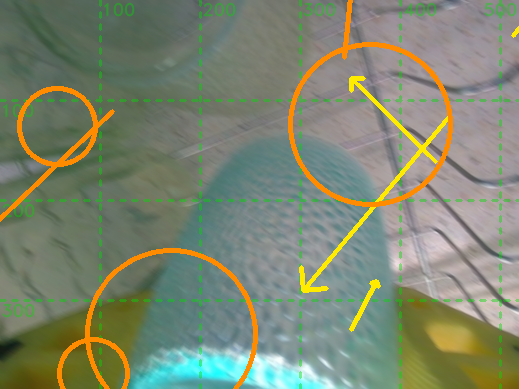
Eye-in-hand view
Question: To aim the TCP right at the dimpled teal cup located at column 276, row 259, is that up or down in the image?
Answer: up

